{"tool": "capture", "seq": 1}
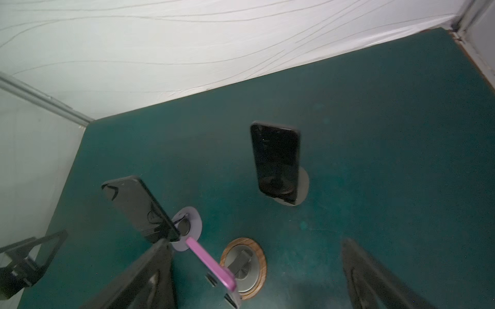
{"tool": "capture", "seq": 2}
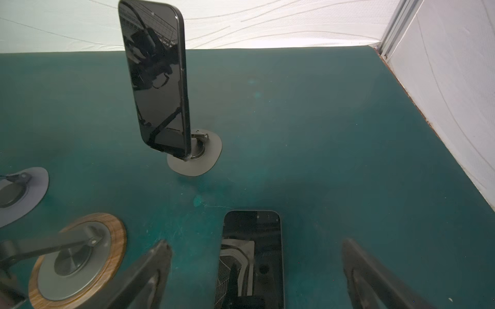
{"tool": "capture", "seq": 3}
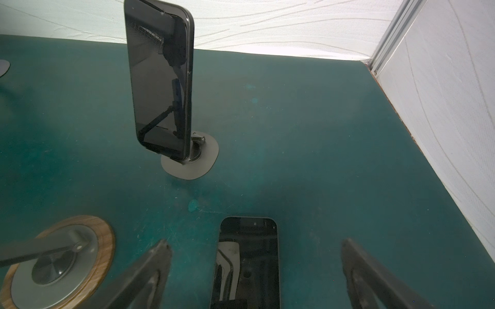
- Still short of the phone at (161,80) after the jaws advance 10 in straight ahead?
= no
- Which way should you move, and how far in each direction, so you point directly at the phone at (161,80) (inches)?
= left: 3.7 / up: 2.6
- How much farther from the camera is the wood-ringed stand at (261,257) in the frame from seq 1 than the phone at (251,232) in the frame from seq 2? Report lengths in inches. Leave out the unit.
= 4.7
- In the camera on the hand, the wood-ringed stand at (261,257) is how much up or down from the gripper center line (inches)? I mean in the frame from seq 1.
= down: 9.1
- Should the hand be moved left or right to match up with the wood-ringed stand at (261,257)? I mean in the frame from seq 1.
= right
